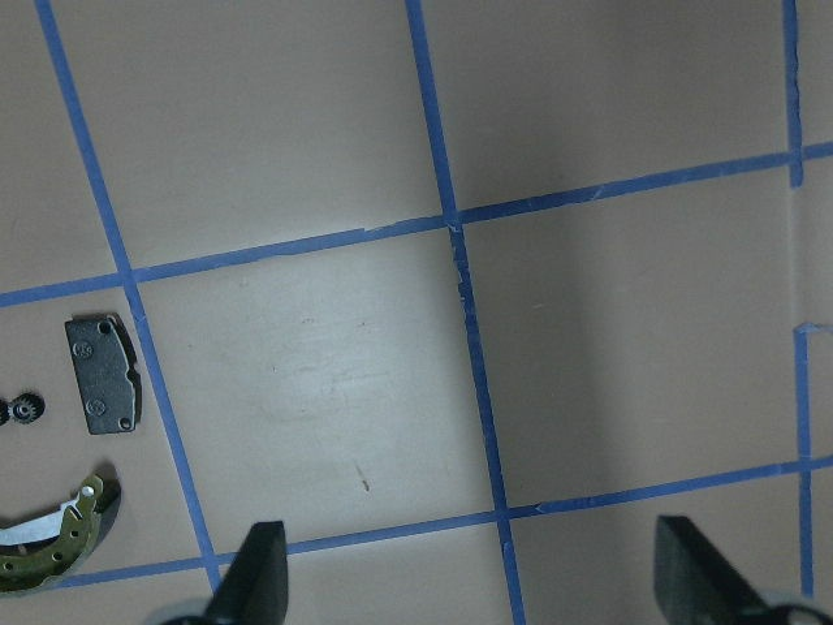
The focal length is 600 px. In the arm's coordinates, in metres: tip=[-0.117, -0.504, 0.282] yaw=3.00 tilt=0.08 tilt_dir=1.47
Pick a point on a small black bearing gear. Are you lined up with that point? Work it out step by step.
Small black bearing gear: pixel (27, 409)
Spot straight below the gripper: (438, 318)
Error right in the picture ~ -0.312 m
Error up in the picture ~ -0.064 m
Picture right, in the arm's axes = (cos(yaw), sin(yaw)) = (cos(3.00), sin(3.00)) = (-0.990, 0.141)
Picture up, in the arm's axes = (-sin(yaw), cos(yaw)) = (-0.141, -0.990)
Move = error right * picture right + error up * picture up = -0.312 * (-0.990, 0.141) + (-0.064) * (-0.141, -0.990) = (0.318, 0.019) m
Goal = tip + move = (-0.117, -0.504) + (0.318, 0.019) = (0.201, -0.485) m
Distance to move = sqrt(0.318**2 + 0.019**2) = 0.319 m
Lined up (within 0.02 m)? 0.319 >= 0.02, so no
